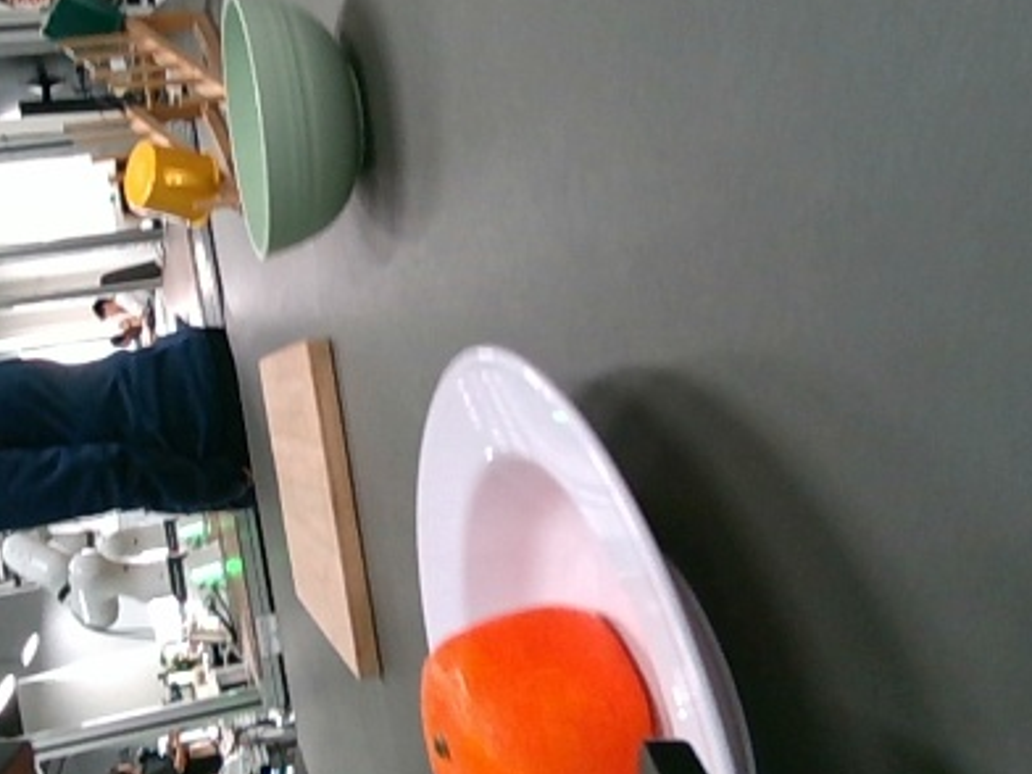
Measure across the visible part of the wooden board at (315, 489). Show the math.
Actual size ≈ 23.9 cm
Edges: (293, 345), (341, 655)
Size in pixels = sqrt((341 - 293)^2 + (655 - 345)^2) = 314 px
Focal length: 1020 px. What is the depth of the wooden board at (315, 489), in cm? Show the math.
Depth = focal length * actual size / size in pixels = 1020 * 23.9 / 314 = 77.6 cm
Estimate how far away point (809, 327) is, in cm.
19.6
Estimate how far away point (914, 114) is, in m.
0.161
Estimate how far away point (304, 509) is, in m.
0.851
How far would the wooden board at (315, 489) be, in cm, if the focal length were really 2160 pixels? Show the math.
Depth = focal length * actual size / size in pixels = 2160 * 23.9 / 314 = 164.4 cm
